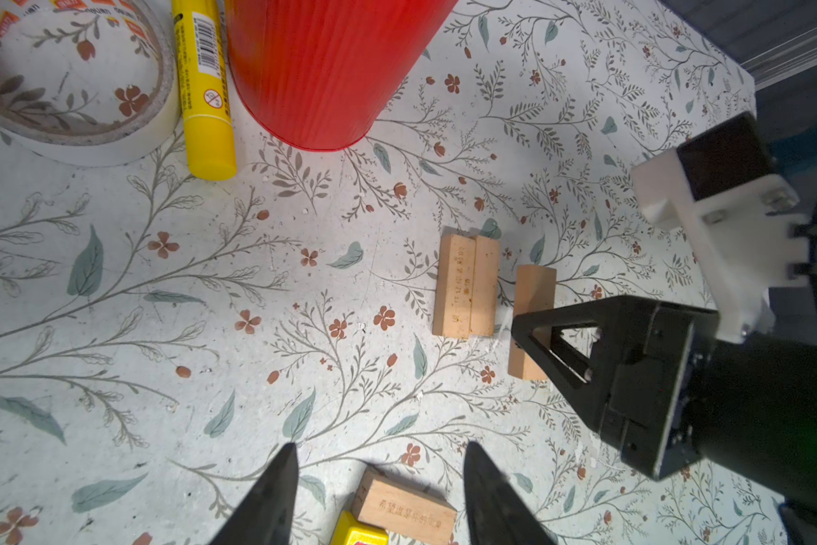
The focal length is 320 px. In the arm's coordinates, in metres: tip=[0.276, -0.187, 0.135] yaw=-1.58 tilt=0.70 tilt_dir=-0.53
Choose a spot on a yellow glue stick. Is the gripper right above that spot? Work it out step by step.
Yellow glue stick: pixel (205, 88)
Going straight down, the gripper lands at: (302, 389)
Error right in the picture ≈ -0.062 m
Error up in the picture ≈ 0.161 m
Picture right, in the arm's axes = (cos(yaw), sin(yaw)) = (cos(-1.58), sin(-1.58)) = (-0.009, -1.000)
Picture up, in the arm's axes = (-sin(yaw), cos(yaw)) = (1.000, -0.009)
Move = error right * picture right + error up * picture up = -0.062 * (-0.009, -1.000) + 0.161 * (1.000, -0.009) = (0.162, 0.061) m
Goal = tip + move = (0.276, -0.187) + (0.162, 0.061) = (0.438, -0.126) m
Distance to move = sqrt(0.162^2 + 0.061^2) = 0.173 m
Lined up (within 0.02 m)? 0.173 >= 0.02, so no
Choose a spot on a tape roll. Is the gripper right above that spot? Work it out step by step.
Tape roll: pixel (51, 82)
Going straight down, the gripper lands at: (302, 389)
Error right in the picture ≈ -0.137 m
Error up in the picture ≈ 0.160 m
Picture right, in the arm's axes = (cos(yaw), sin(yaw)) = (cos(-1.58), sin(-1.58)) = (-0.009, -1.000)
Picture up, in the arm's axes = (-sin(yaw), cos(yaw)) = (1.000, -0.009)
Move = error right * picture right + error up * picture up = -0.137 * (-0.009, -1.000) + 0.160 * (1.000, -0.009) = (0.161, 0.136) m
Goal = tip + move = (0.276, -0.187) + (0.161, 0.136) = (0.437, -0.051) m
Distance to move = sqrt(0.161^2 + 0.136^2) = 0.211 m
Lined up (within 0.02 m)? 0.211 >= 0.02, so no
